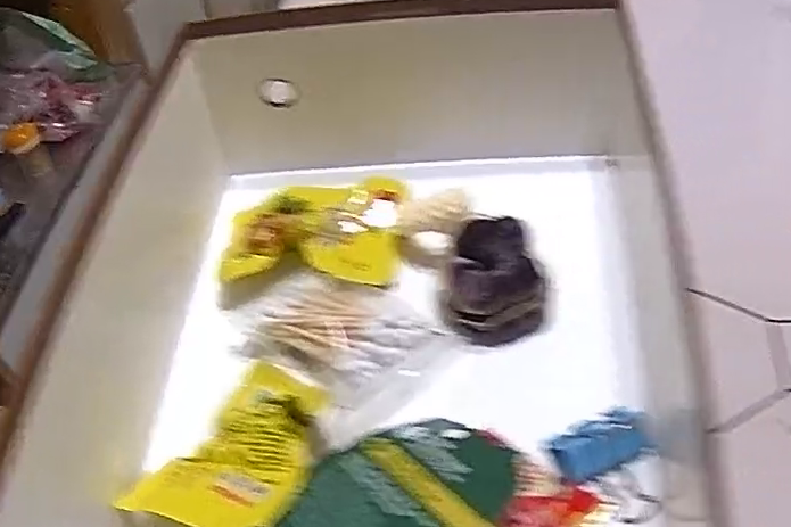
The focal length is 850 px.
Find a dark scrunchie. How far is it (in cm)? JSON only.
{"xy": [493, 289], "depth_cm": 40.5}
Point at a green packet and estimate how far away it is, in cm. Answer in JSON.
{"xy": [389, 515], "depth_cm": 32.1}
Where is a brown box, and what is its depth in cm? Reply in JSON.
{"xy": [651, 118], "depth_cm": 34.1}
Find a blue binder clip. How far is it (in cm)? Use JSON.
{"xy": [596, 442], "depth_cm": 36.7}
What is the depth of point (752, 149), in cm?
51.3
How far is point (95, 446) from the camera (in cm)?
33.5
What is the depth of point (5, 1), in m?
1.066
